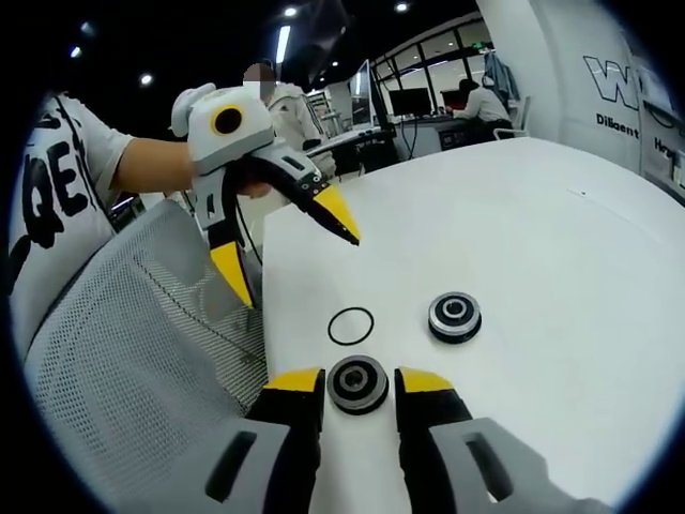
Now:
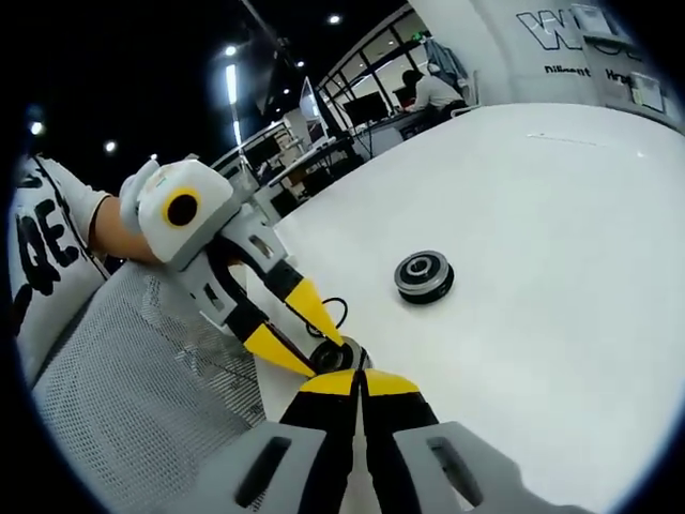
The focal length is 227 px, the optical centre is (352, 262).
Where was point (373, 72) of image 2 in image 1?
[425, 66]
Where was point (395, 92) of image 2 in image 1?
[442, 93]
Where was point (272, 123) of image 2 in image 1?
[312, 91]
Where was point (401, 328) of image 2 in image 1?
[425, 360]
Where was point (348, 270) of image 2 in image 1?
[378, 281]
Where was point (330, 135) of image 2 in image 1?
[375, 123]
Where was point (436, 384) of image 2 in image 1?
hidden
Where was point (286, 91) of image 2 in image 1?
[335, 63]
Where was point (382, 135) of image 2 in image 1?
[422, 133]
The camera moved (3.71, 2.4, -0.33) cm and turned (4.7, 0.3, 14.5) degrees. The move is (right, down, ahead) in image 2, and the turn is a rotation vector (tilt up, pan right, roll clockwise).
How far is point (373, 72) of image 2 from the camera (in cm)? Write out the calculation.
Same point in image 1: (425, 66)
Lens distortion: too large to triangulate
Estimated depth ~ 297.3 cm
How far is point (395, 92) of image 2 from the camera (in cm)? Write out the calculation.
Same point in image 1: (442, 93)
Lens distortion: too large to triangulate
Estimated depth ~ 267.0 cm
